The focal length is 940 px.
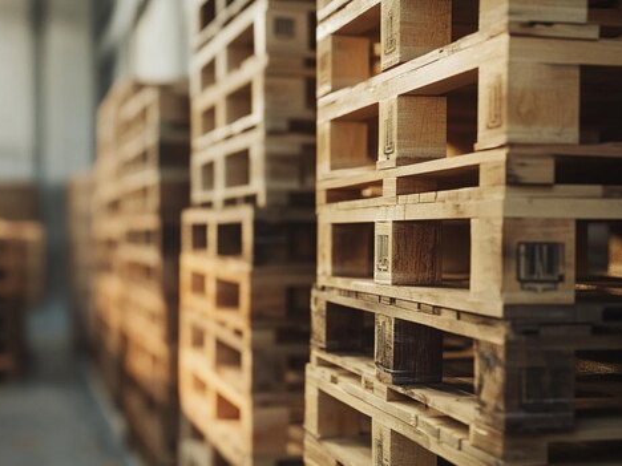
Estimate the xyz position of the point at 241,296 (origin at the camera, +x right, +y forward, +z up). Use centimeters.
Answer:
(-31, 421, -28)

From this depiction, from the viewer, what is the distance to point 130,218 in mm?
7313

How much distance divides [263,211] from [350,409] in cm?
111

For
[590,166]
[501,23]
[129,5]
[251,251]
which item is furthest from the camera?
[129,5]

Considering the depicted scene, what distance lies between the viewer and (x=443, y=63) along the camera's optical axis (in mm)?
2449

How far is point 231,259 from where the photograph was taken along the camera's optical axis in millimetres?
4465

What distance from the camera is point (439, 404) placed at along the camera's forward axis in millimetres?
2477

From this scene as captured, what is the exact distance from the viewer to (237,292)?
487cm

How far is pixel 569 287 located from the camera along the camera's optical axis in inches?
86.8

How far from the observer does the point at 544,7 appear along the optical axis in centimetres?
217

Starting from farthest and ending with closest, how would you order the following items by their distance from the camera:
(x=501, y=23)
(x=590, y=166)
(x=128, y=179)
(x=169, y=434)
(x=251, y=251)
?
(x=128, y=179), (x=169, y=434), (x=251, y=251), (x=590, y=166), (x=501, y=23)

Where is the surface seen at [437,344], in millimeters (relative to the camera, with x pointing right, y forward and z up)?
(369, 2736, -324)

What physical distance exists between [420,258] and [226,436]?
199 centimetres

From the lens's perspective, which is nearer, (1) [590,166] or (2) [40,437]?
(1) [590,166]

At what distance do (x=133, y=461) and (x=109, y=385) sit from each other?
2078 millimetres

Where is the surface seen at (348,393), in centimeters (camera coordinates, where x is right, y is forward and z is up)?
(12, 304, -52)

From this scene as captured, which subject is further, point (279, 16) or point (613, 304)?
point (279, 16)

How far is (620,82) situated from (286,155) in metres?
1.85

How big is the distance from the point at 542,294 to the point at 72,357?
1124cm

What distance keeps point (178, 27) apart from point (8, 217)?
8.32 m

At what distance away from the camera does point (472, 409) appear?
233 cm

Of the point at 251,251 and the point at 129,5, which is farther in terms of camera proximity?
the point at 129,5

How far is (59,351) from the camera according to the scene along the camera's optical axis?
13557mm
